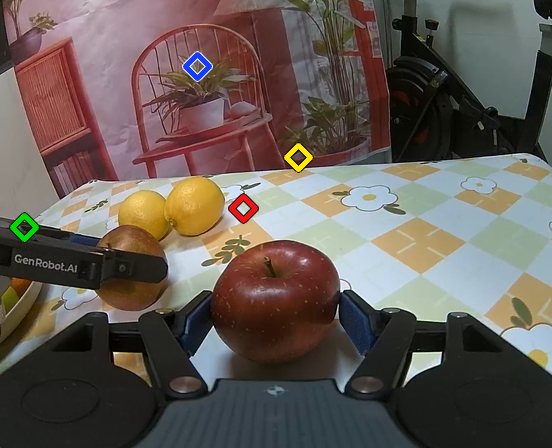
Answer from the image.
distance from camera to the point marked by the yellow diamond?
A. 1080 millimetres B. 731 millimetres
A.

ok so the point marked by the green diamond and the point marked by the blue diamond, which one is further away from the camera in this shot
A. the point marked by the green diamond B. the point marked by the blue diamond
B.

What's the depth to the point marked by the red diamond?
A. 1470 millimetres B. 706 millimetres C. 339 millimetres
C.

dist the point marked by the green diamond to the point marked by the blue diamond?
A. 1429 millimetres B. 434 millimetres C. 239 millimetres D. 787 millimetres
D.

